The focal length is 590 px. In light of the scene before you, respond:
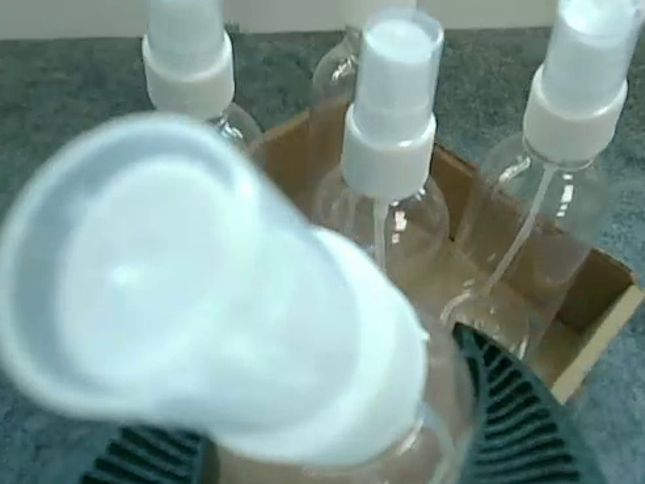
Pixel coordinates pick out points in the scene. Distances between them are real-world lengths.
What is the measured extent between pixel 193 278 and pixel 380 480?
2.21 inches

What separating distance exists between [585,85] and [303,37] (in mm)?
265

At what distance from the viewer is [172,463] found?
0.293 ft

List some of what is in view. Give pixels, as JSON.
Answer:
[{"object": "clear bottle", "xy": [333, 458]}]

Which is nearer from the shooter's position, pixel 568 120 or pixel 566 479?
pixel 566 479

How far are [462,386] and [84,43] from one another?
34.5 cm

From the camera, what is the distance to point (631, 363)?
23.2 centimetres

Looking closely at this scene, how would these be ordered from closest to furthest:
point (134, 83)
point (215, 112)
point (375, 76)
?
1. point (375, 76)
2. point (215, 112)
3. point (134, 83)

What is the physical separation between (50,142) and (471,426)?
0.281 meters

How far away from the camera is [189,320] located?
0.214 ft

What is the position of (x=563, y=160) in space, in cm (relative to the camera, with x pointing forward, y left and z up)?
(15.8, -6.4, 2.2)

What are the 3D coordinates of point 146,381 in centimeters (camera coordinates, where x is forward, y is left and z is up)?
(6.5, 1.9, -1.5)

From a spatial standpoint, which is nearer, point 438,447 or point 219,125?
point 438,447

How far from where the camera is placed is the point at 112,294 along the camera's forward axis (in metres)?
0.066

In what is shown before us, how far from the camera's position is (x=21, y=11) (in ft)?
1.155

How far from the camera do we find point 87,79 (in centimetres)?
34.4

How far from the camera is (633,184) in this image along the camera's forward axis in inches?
11.67

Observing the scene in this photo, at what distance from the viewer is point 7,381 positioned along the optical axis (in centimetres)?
22.9
